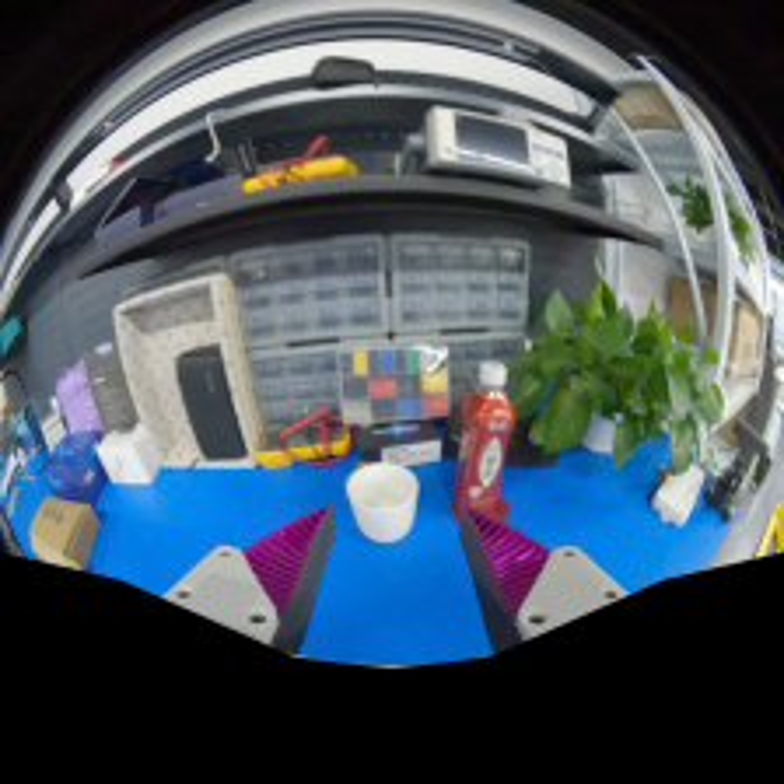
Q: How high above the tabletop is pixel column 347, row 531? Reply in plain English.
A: Its height is 0.0 cm.
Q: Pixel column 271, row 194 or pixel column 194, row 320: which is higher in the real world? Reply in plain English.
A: Pixel column 271, row 194 is higher.
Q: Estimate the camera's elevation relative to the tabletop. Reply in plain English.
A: It's 34.7 cm up.
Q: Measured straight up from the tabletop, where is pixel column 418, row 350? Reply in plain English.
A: Its height is 18.2 cm.
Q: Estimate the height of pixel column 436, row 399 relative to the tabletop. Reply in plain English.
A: It's 9.3 cm up.
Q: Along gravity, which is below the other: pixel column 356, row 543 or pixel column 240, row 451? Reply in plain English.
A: Pixel column 356, row 543 is lower.
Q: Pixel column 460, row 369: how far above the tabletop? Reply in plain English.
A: Its height is 12.3 cm.
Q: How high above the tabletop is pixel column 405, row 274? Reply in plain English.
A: It's 31.5 cm up.
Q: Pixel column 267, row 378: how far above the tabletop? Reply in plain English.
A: It's 14.2 cm up.
